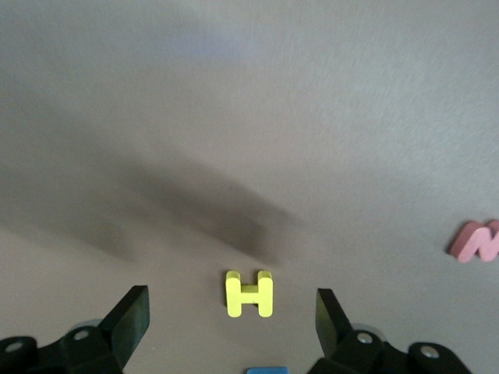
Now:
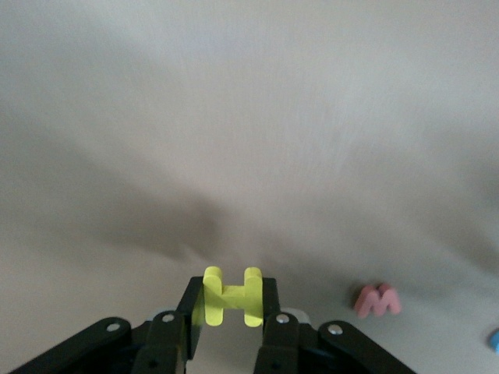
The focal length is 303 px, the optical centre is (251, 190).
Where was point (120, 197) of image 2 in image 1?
[156, 93]
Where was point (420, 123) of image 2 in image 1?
out of view
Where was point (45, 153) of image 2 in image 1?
[62, 31]
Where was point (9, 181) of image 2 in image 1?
[23, 70]
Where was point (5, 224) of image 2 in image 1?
[24, 127]
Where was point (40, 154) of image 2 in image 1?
[55, 32]
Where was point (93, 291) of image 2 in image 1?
[128, 216]
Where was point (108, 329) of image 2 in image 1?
on the gripper
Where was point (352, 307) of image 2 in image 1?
[447, 249]
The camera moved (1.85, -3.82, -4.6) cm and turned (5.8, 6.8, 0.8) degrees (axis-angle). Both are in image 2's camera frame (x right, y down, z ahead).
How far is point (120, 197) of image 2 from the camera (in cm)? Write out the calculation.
In image 1: (156, 93)
Lens distortion: small
Corrected for the turn = (156, 93) rotated by (-5.8, -6.8, -0.8) degrees = (117, 124)
Disparity in y = 124 − 197 = -73 px
Pixels from centre = 124 − 190 = -66 px
Depth = (focal length × move down − pixels from centre × move ahead) ÷ disparity = (303 × (-3.82) − (-66) × (-4.6)) ÷ (-73) = (-1157.46 − 303.6) ÷ (-73) = -1461.06 ÷ (-73) = 20.0 cm
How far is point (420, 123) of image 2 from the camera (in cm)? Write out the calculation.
In image 1: out of view, so can't triangulate
Depth by eye ≈ 20.6 cm
